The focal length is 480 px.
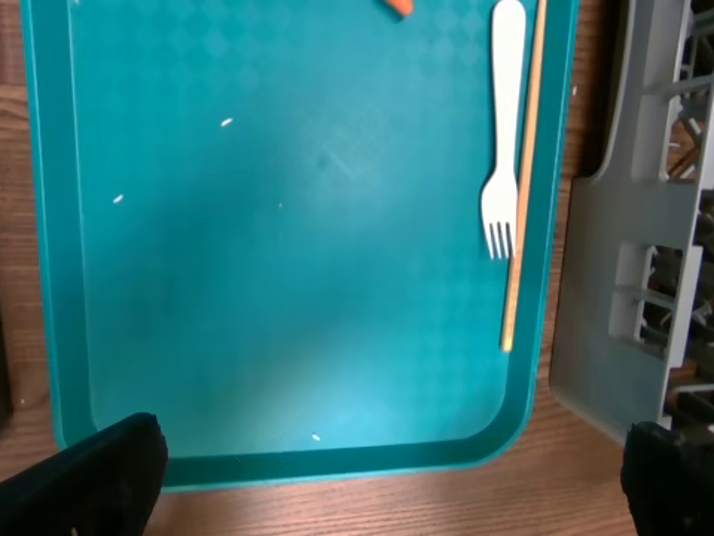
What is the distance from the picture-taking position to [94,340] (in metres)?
0.298

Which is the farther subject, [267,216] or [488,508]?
[488,508]

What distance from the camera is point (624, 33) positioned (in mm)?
289

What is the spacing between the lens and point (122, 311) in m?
0.297

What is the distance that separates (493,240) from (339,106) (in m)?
0.131

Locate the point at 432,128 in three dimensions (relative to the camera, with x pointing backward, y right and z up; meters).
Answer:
(-0.301, 0.048, 0.087)

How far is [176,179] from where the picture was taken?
0.287m

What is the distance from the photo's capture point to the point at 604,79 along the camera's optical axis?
31.4cm

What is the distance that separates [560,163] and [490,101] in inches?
2.36

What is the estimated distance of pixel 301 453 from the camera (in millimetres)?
329

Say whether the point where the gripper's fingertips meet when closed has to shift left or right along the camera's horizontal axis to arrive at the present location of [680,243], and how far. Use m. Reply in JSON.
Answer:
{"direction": "right", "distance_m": 0.162}

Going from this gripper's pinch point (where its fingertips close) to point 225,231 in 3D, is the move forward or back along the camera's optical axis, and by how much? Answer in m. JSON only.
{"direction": "forward", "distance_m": 0.201}

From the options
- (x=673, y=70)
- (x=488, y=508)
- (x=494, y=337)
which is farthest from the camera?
(x=488, y=508)

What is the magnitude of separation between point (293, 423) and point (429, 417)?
0.094 metres

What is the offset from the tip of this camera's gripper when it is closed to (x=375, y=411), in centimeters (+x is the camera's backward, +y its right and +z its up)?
(-23.8, 0.7, -6.5)

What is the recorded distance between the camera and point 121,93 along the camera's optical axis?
0.275m

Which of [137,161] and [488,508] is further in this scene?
[488,508]

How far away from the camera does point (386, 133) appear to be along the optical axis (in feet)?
0.978

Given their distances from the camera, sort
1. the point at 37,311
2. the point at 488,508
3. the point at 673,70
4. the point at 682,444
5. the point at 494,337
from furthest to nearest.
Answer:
the point at 488,508
the point at 494,337
the point at 37,311
the point at 673,70
the point at 682,444

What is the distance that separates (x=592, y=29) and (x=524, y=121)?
79 mm

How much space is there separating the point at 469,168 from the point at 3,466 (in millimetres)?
342

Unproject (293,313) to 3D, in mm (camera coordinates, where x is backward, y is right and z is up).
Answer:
(-312, -39, -29)

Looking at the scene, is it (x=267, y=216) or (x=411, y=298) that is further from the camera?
(x=411, y=298)

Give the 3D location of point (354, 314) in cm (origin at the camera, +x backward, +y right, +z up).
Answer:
(-31.7, -0.1, -3.1)

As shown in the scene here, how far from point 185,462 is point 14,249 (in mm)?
162

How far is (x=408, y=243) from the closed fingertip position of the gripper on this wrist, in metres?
0.225

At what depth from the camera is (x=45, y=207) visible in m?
0.268
